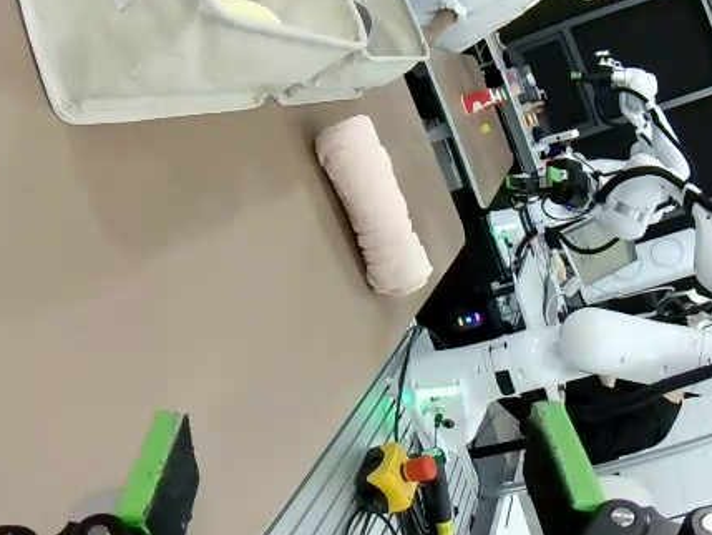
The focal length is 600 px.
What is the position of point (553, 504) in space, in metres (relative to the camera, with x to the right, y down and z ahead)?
(0.042, 0.050, 0.116)

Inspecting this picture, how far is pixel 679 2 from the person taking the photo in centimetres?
370.8

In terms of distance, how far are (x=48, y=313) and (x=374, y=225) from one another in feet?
1.385

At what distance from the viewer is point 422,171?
1.049 m

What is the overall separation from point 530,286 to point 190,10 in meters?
2.144

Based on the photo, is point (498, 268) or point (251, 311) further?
point (498, 268)

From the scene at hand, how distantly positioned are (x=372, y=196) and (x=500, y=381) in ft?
1.694

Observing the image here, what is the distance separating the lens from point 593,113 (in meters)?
4.259

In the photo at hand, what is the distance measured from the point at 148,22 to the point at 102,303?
176 mm

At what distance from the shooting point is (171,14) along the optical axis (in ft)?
1.038

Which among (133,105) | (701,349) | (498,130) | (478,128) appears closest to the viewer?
(133,105)

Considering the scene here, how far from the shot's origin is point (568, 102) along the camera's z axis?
14.145 ft

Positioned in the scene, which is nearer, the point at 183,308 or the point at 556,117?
the point at 183,308

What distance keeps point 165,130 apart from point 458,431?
2.735 ft

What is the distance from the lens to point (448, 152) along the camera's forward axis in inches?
84.43

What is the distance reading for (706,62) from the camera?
12.313 ft

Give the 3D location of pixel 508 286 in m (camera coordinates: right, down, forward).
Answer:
(0.552, 0.070, 2.127)

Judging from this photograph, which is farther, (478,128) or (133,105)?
(478,128)

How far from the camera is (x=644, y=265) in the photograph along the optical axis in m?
4.080

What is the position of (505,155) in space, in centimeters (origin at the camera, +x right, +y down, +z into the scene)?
(68.8, -51.4, 267.8)

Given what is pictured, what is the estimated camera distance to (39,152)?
337 mm

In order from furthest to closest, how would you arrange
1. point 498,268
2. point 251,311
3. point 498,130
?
1. point 498,130
2. point 498,268
3. point 251,311

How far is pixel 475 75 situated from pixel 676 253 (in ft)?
7.715
